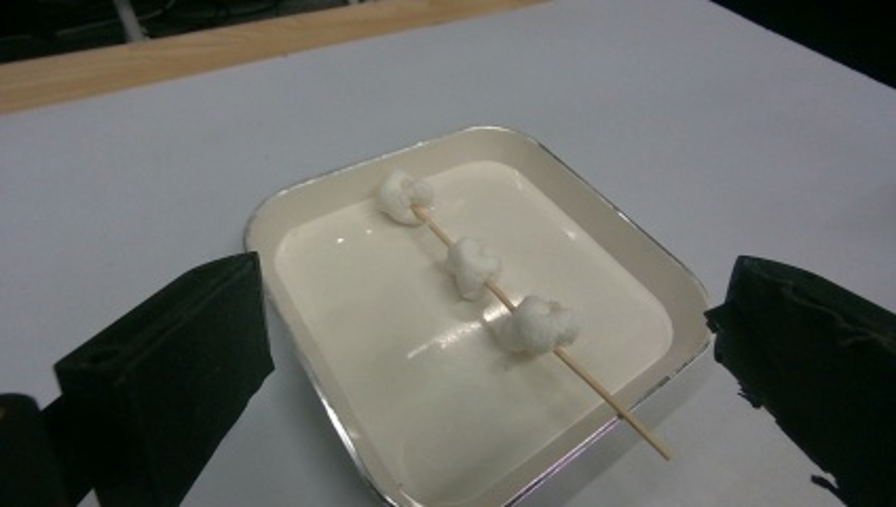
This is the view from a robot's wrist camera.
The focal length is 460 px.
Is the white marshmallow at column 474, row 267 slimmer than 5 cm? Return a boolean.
True
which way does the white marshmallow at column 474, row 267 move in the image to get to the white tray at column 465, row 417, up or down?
down
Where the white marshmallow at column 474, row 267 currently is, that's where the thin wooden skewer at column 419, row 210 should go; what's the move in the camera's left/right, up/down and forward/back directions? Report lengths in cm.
2.4 right; 2.6 down; 2.5 back
